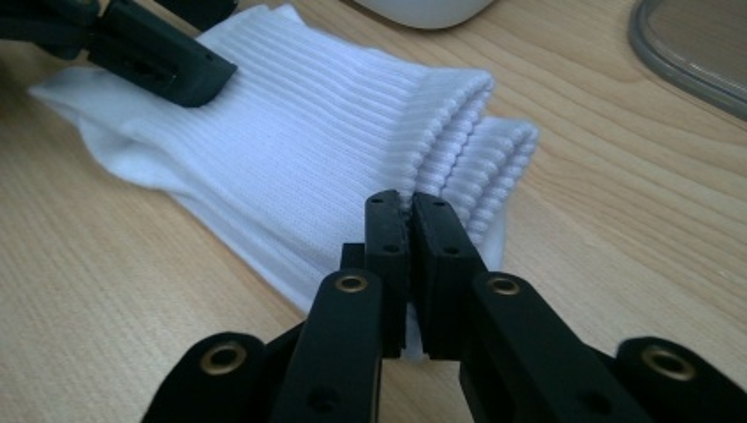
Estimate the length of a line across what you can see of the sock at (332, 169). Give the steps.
Real size ≈ 17.0 cm
Opposite edges: (54, 75), (505, 228)
Size in the image = √((505 - 54)² + (228 - 75)²) = 476 px
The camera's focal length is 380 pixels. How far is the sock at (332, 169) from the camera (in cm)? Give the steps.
Depth = focal length × real size / size in the image = 380 × 17.0 / 476 = 13.6 cm
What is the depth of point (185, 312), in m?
0.12
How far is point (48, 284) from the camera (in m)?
0.12
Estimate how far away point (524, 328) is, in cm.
5.9
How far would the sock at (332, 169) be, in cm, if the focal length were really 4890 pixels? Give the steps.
Depth = focal length × real size / size in the image = 4890 × 17.0 / 476 = 174.6 cm
